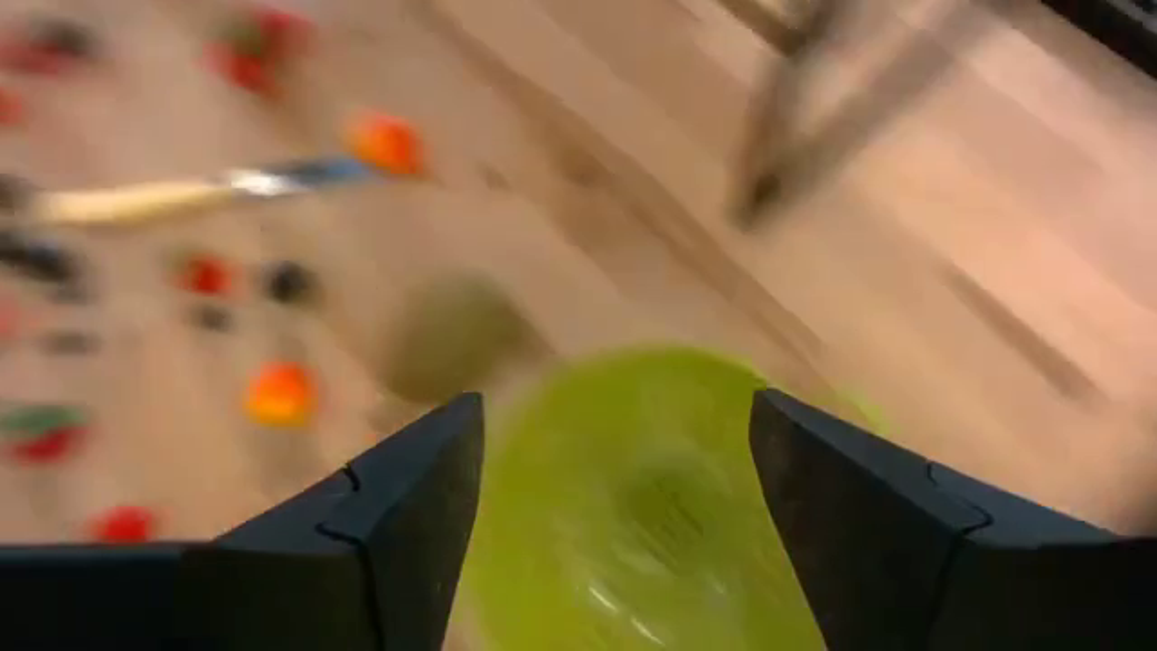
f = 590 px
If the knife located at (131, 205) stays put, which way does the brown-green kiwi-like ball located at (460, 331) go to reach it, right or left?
left

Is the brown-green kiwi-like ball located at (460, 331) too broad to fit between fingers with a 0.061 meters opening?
yes

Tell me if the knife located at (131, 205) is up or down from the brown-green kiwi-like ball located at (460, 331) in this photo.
up

